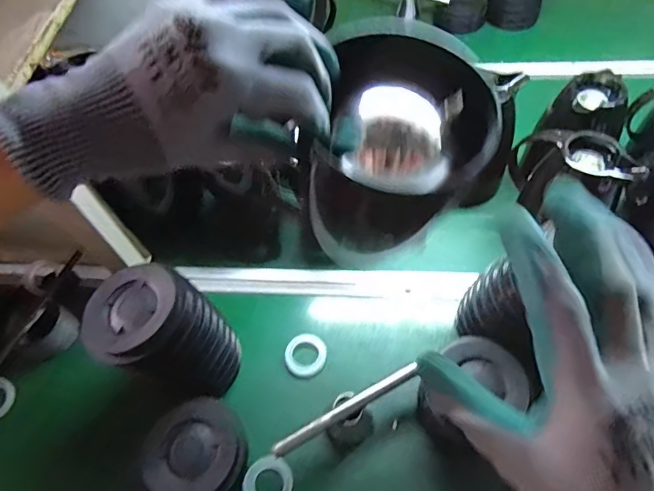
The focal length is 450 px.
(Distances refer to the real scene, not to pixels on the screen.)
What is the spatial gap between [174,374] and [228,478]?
133 mm

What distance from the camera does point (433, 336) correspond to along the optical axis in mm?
642

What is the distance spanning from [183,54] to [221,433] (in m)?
0.459

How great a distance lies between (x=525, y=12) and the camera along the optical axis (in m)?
1.059

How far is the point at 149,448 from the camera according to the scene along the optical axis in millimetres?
534

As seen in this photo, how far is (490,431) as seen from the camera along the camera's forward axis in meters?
0.221

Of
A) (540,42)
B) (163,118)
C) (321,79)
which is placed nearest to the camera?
(163,118)

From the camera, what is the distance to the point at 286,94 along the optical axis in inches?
9.25

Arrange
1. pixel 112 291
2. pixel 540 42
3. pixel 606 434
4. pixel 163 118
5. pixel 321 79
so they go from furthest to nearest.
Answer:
1. pixel 540 42
2. pixel 112 291
3. pixel 321 79
4. pixel 163 118
5. pixel 606 434

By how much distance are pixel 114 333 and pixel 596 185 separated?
2.030ft

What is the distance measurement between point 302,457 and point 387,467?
10.8 centimetres

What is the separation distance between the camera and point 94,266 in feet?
2.415

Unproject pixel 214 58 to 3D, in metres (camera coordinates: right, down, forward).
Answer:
(-0.052, -0.086, 0.207)

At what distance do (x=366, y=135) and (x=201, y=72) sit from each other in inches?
4.94

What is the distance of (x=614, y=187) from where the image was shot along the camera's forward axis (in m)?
0.563

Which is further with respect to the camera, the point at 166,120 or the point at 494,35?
the point at 494,35

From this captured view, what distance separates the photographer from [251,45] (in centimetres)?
22.0

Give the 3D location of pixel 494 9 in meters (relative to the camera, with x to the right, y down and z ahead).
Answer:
(0.409, -0.576, 1.073)

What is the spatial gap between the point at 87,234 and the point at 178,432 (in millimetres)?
340

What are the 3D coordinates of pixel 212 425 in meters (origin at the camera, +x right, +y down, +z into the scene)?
(-0.139, 0.217, 0.544)

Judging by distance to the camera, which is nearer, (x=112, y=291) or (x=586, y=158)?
(x=112, y=291)

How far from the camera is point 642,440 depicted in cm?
18.6

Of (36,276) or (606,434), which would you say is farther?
(36,276)
